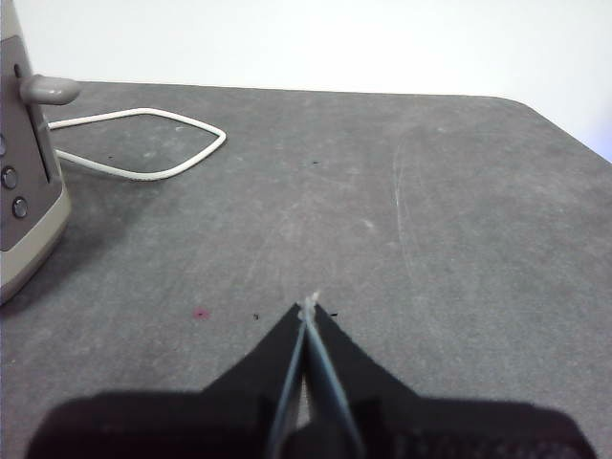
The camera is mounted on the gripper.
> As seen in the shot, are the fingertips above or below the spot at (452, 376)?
Above
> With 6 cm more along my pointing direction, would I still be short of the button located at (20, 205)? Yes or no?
Yes
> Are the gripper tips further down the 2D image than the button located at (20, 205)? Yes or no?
Yes
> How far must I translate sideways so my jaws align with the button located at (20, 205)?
Left by 182 mm
